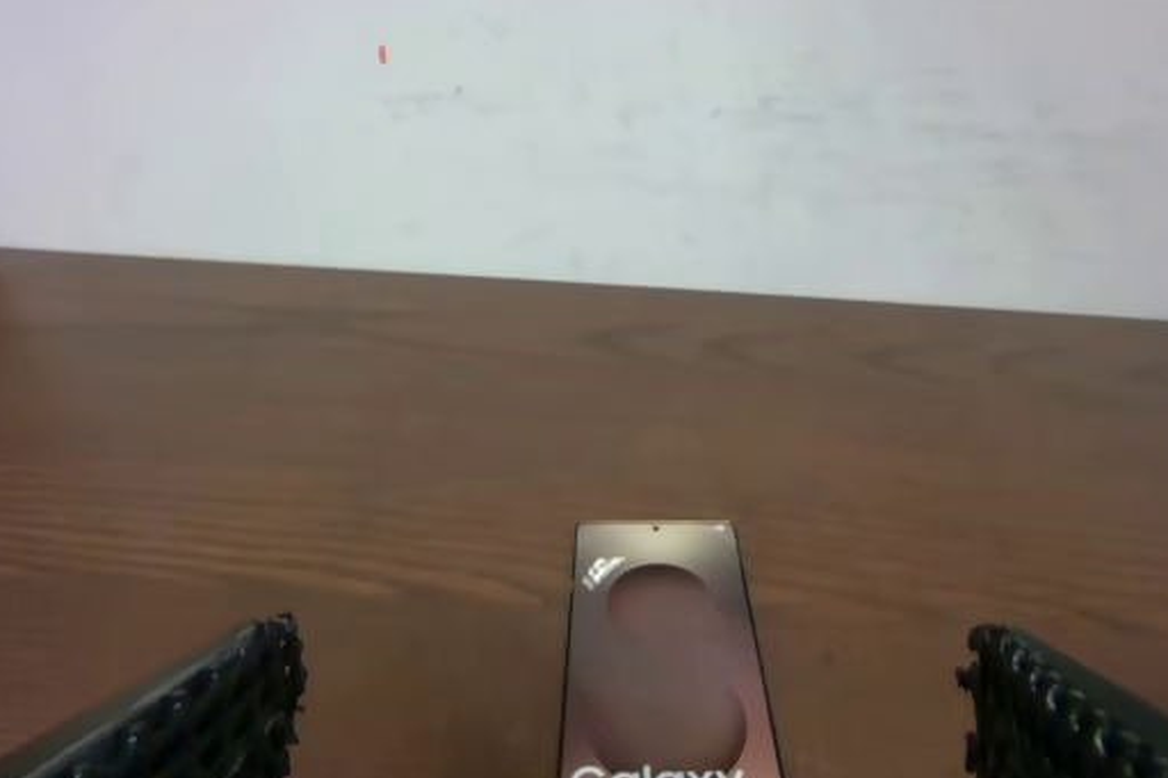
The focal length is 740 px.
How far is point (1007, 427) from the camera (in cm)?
46.8
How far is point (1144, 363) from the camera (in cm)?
55.9
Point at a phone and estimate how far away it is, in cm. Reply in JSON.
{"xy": [664, 697], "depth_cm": 27.5}
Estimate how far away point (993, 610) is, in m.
0.334
